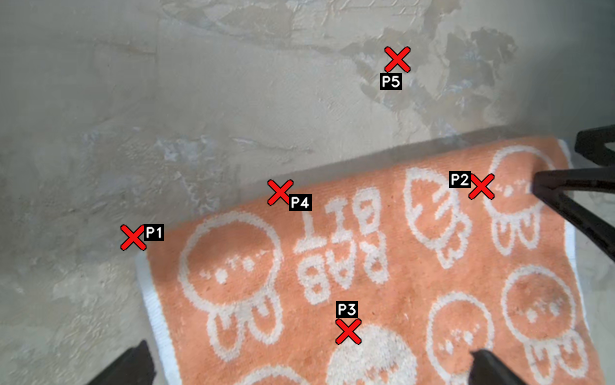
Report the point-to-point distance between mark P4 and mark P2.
0.125 m
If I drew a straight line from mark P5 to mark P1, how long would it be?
0.180 m
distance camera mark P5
0.208 m
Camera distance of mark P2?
0.204 m
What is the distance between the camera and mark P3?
0.186 m
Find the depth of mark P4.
0.182 m
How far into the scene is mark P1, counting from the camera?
0.163 m
